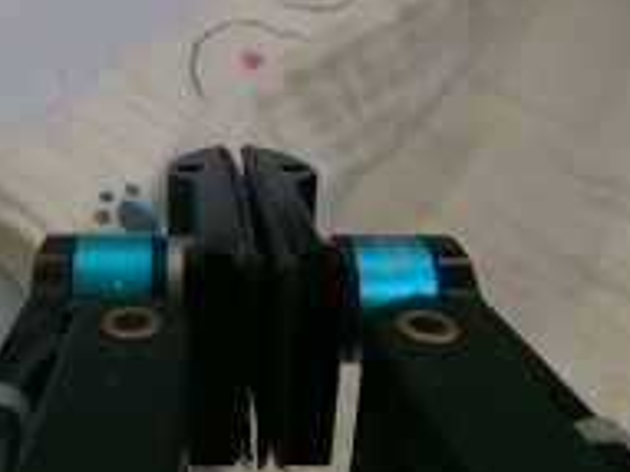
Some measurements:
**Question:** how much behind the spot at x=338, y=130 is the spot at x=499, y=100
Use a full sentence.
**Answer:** The spot at x=499, y=100 sits deeper in the scene than the spot at x=338, y=130, by 2.6 inches.

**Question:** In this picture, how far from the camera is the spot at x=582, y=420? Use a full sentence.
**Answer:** The spot at x=582, y=420 has a depth from the camera of 2.8 inches.

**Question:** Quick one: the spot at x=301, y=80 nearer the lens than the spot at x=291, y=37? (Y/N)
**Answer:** Y

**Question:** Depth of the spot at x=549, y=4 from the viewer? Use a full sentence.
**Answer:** From the lens, the spot at x=549, y=4 is about 11.9 inches away.

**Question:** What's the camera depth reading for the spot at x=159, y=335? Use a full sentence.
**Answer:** From the viewpoint of this photo, the spot at x=159, y=335 is 2.7 inches away.

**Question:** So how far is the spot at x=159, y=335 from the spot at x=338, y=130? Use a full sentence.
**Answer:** Measured point to point, the spot at x=159, y=335 and the spot at x=338, y=130 are 4.9 inches apart.

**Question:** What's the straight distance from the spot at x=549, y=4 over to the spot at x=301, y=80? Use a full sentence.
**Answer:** The real-world distance between the spot at x=549, y=4 and the spot at x=301, y=80 is approximately 6.4 inches.

